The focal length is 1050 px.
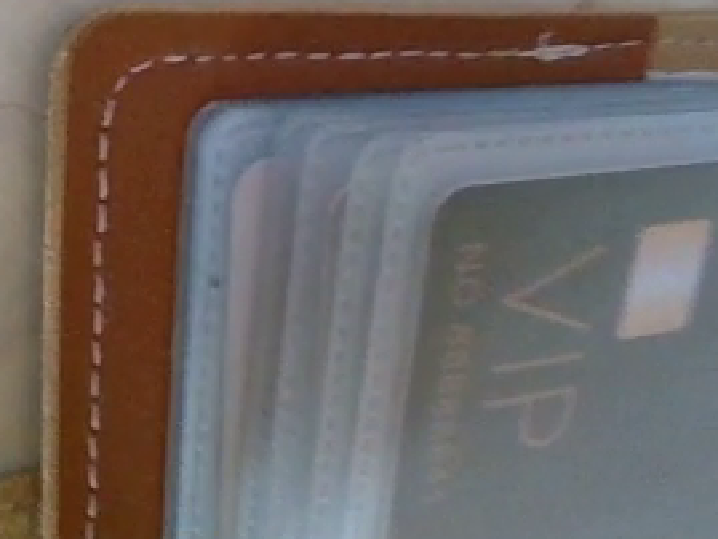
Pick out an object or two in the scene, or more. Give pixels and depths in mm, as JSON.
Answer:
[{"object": "dark grey credit card", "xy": [631, 398], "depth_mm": 104}]

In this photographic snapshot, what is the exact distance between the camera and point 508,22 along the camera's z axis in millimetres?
97

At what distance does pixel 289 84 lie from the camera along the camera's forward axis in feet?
0.284

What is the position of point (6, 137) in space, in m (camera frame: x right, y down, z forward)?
(-0.028, -0.010, 0.079)

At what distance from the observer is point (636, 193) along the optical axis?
3.71 inches

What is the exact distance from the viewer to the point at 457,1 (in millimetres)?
96

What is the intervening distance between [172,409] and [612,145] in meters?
0.043

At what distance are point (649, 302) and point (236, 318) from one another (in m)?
0.038

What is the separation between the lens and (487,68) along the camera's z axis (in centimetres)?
9.6

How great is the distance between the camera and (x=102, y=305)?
3.31 inches

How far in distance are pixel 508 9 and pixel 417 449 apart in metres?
0.041

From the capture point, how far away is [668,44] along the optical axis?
10.8cm

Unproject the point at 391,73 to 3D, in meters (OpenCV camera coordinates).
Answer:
(0.002, -0.017, 0.092)

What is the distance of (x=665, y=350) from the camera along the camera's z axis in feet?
0.339
